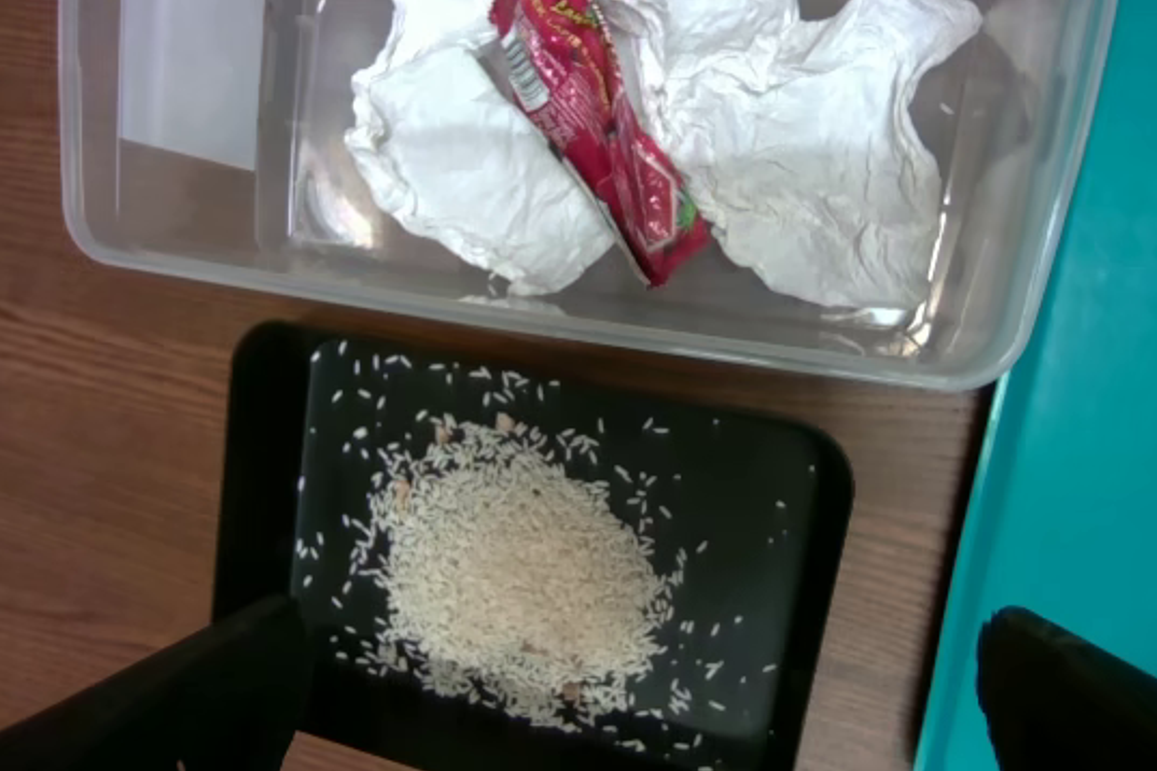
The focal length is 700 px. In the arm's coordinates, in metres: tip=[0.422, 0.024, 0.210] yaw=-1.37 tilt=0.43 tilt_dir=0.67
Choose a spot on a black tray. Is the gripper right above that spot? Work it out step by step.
Black tray: pixel (748, 461)
Spot straight below the gripper: (743, 429)
Offset right in the picture ≈ 0.003 m
Offset up in the picture ≈ -0.015 m
Picture right, in the arm's axes = (cos(yaw), sin(yaw)) = (cos(-1.37), sin(-1.37)) = (0.199, -0.980)
Picture up, in the arm's axes = (-sin(yaw), cos(yaw)) = (0.980, 0.199)
Move = offset right × picture right + offset up × picture up = 0.003 × (0.199, -0.980) + (-0.015) × (0.980, 0.199) = (-0.014, -0.006) m
New position = tip + move = (0.422, 0.024) + (-0.014, -0.006) = (0.408, 0.018) m
Length of the move = √((-0.014)² + (-0.006)²) = 0.015 m
Lined up (within 0.02 m)? 0.015 < 0.02, so yes
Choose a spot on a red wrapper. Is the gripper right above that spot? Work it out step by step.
Red wrapper: pixel (556, 48)
Spot straight below the gripper: (743, 429)
Offset right in the picture ≈ -0.072 m
Offset up in the picture ≈ 0.149 m
Picture right, in the arm's axes = (cos(yaw), sin(yaw)) = (cos(-1.37), sin(-1.37)) = (0.199, -0.980)
Picture up, in the arm's axes = (-sin(yaw), cos(yaw)) = (0.980, 0.199)
Move = offset right × picture right + offset up × picture up = -0.072 × (0.199, -0.980) + 0.149 × (0.980, 0.199) = (0.132, 0.100) m
New position = tip + move = (0.422, 0.024) + (0.132, 0.100) = (0.554, 0.124) m
Length of the move = √(0.132² + 0.100²) = 0.166 m
Lined up (within 0.02 m)? 0.166 ≥ 0.02, so no
